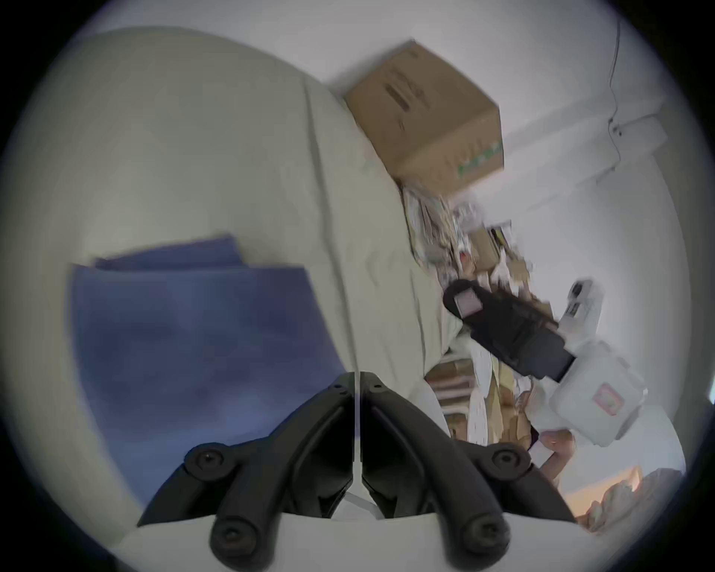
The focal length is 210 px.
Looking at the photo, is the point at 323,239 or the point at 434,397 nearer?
the point at 323,239

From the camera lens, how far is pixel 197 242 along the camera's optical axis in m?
0.158

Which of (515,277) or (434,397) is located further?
(515,277)

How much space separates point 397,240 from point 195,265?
44.4 cm

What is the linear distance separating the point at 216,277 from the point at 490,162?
1.141 m

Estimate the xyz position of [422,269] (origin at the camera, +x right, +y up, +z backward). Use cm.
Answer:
(17.9, 4.9, -57.2)

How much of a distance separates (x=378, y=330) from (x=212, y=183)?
303 millimetres

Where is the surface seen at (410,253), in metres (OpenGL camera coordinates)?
(0.142, 0.091, -0.551)

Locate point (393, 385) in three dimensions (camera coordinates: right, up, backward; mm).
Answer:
(55, -152, -301)

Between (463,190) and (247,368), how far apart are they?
48.40 inches

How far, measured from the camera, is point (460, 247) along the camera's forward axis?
41.56 inches

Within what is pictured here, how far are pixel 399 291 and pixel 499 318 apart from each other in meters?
0.277

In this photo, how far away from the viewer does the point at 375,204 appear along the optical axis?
49.6cm

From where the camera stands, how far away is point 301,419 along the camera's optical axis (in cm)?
6.6

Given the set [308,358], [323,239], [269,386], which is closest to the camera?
[269,386]

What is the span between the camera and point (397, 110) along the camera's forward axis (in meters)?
0.644

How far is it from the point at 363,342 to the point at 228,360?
0.591 feet

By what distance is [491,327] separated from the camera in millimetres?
148

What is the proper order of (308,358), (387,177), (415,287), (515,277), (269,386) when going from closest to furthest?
1. (269,386)
2. (308,358)
3. (415,287)
4. (387,177)
5. (515,277)

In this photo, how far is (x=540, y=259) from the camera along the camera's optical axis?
2.276 m

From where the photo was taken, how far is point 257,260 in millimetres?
208

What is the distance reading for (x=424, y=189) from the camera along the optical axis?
699 millimetres
